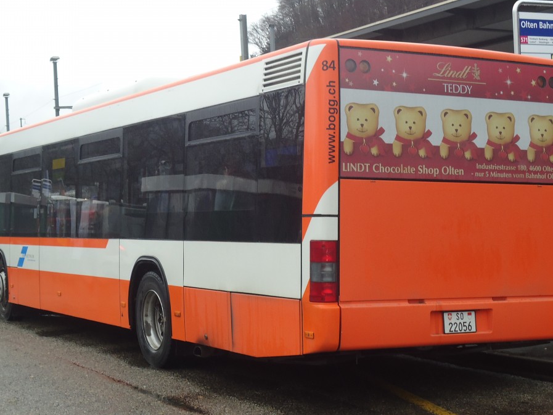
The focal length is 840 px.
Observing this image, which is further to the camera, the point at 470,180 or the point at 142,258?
the point at 142,258

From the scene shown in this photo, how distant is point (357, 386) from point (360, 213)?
201 cm

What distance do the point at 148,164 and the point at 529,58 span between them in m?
3.97

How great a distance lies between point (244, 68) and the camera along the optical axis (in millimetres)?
7316

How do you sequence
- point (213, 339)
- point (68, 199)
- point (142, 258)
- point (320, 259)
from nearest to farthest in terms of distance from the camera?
point (320, 259)
point (213, 339)
point (142, 258)
point (68, 199)

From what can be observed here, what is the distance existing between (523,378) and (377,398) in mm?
1658

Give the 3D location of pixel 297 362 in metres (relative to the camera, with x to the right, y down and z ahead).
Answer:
(0.17, 1.25, 6.77)

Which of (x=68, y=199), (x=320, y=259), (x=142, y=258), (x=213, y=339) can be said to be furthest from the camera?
(x=68, y=199)

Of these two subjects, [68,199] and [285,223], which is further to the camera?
[68,199]

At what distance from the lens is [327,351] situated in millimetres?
6325

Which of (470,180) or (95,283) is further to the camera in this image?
(95,283)

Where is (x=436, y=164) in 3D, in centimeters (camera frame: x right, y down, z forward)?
(128, -34, 676)

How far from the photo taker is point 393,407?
682 centimetres

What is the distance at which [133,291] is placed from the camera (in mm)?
9249

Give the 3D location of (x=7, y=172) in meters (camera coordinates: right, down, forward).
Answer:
(-4.23, -0.55, 13.16)

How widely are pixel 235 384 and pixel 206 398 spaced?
63cm

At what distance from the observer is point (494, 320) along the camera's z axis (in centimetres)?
684

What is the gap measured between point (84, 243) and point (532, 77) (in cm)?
575

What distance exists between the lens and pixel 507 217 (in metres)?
7.03

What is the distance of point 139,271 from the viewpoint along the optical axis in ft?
29.9

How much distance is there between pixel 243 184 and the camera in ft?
23.5

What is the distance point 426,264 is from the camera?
669cm

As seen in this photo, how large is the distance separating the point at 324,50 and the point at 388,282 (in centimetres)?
186
